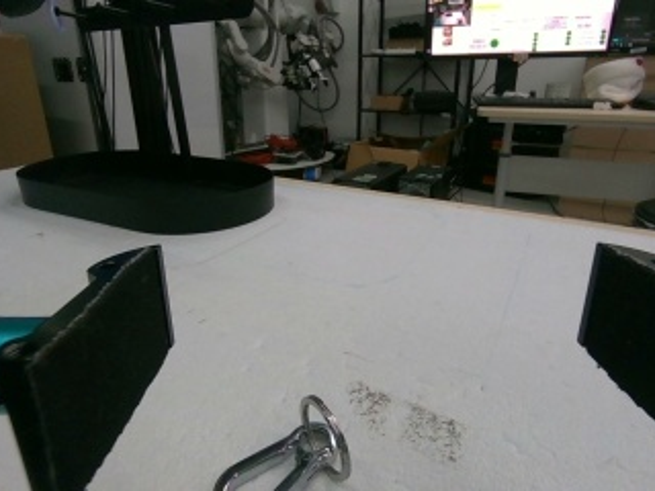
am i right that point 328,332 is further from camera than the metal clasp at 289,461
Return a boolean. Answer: true
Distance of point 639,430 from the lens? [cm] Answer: Somewhere near 17.5 cm.
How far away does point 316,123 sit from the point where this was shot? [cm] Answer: It's about 355.5 cm away.
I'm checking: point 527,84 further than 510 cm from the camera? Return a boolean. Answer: false
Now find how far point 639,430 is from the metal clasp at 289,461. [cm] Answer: approx 13.9 cm
